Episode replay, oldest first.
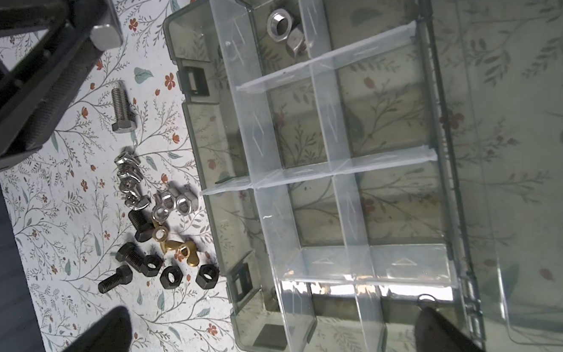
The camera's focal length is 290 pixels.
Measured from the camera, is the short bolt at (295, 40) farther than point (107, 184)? No.
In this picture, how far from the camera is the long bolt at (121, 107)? Maybe 34.0 cm.
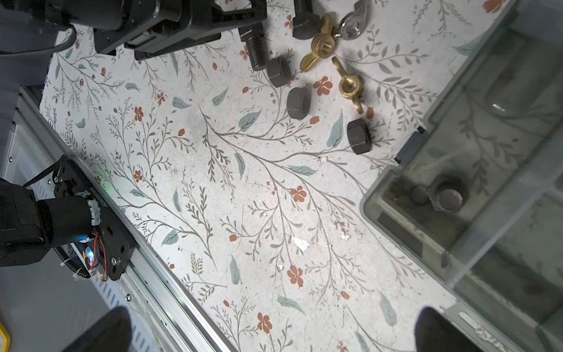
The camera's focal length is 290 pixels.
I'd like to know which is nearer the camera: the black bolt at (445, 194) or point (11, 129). The black bolt at (445, 194), it seems.
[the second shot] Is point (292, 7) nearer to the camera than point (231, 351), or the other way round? That's point (292, 7).
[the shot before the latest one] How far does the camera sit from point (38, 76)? Maybe 11.1 cm.
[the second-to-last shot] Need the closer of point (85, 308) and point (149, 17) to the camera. Point (149, 17) is closer to the camera.
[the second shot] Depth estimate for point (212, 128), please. Point (212, 128) sits about 31.8 cm away.
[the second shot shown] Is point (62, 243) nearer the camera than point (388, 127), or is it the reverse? Point (388, 127) is closer.
